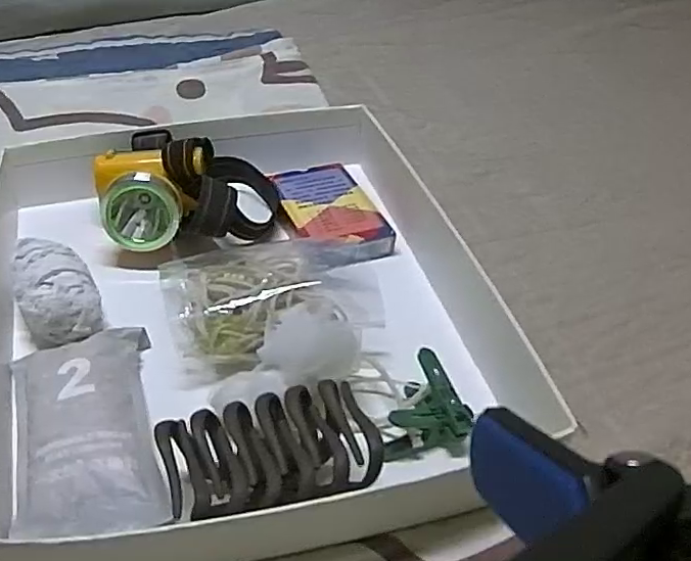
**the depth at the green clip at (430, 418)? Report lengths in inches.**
14.8 inches

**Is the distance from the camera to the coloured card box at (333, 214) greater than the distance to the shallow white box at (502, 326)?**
yes

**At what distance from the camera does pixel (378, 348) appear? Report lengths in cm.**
44.1 centimeters

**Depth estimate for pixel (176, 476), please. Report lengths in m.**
0.324 meters

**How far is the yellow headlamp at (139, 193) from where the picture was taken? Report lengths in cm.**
44.8 centimeters

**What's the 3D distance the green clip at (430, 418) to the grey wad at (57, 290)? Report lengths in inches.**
8.3 inches

